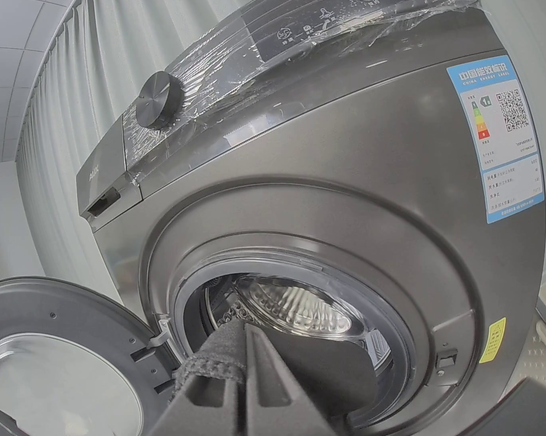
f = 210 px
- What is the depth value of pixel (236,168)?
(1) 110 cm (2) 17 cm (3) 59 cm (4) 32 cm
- (2)
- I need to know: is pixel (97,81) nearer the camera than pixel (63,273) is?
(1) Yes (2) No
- (1)
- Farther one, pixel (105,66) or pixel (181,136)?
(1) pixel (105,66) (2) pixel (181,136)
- (1)
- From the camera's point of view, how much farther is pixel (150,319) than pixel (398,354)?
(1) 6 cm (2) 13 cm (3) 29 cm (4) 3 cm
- (2)
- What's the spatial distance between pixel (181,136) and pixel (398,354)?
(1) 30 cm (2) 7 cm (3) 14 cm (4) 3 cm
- (1)
